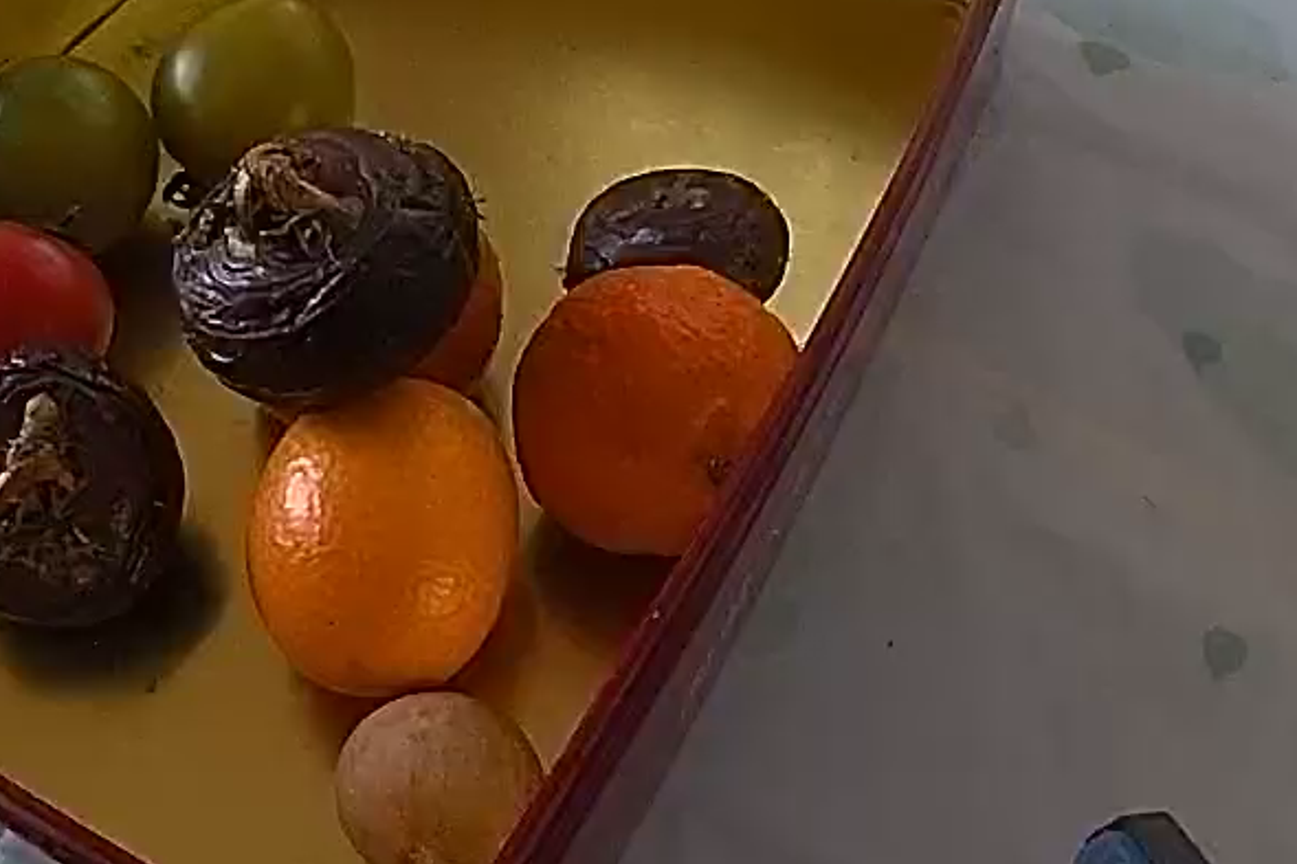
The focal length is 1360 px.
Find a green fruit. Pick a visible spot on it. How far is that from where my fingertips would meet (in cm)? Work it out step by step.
Where the fingertips would meet: at (513, 810), depth ≈ 12.9 cm
Green fruit: at (264, 69), depth ≈ 22.0 cm
Ahead = object depth - fingertip depth = 22.0 - 12.9 = 9.1 cm
Right of the fingertips ≈ -4.1 cm
Down from the fingertips ≈ -9.8 cm
Total distance = √(ahead² + right² + down²) = √(9.1² + (-4.1)² + (-9.8)²) = 14.0 cm
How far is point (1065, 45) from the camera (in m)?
0.26
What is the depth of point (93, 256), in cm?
22.3
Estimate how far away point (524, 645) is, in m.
0.18
